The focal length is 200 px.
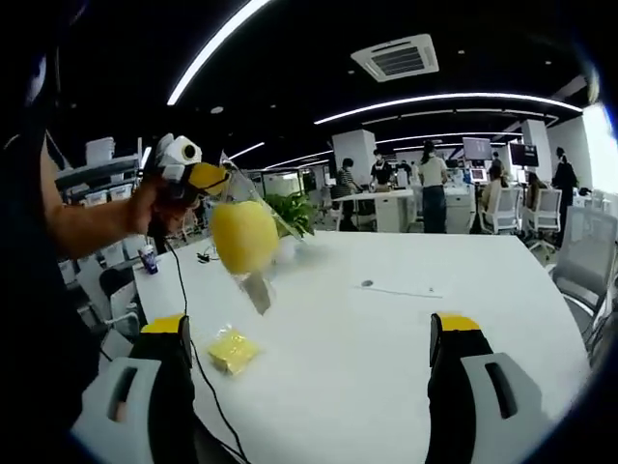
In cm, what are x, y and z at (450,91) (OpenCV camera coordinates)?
(253.9, -248.2, 240.3)

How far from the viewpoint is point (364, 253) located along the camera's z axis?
884 mm

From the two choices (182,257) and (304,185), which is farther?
(304,185)

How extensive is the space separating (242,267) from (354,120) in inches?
217.12

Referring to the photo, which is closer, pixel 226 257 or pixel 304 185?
pixel 226 257

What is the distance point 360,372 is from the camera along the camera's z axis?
300mm

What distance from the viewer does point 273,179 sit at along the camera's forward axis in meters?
5.593

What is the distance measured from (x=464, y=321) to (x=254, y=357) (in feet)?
1.423

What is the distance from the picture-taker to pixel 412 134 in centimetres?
533.4

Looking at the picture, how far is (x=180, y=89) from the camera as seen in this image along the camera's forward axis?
1.687 metres

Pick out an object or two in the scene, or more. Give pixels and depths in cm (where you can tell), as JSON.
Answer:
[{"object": "cup", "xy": [147, 259], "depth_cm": 95.4}, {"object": "plant", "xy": [290, 208], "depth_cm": 87.0}, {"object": "rounded yellow silicone block", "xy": [243, 235], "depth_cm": 17.2}, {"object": "white table", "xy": [386, 358], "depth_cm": 32.0}, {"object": "black cable", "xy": [209, 384]}, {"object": "clear plastic bag", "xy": [253, 208]}]

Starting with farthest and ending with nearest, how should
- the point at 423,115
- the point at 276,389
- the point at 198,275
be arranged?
the point at 423,115, the point at 198,275, the point at 276,389

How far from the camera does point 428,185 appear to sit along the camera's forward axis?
2.324m

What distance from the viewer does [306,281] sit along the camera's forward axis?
71.4cm

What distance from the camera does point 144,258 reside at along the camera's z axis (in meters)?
0.954

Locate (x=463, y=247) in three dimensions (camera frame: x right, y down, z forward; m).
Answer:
(0.669, 0.088, 0.703)

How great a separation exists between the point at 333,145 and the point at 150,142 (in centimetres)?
496.1

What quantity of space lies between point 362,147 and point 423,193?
11.307 ft
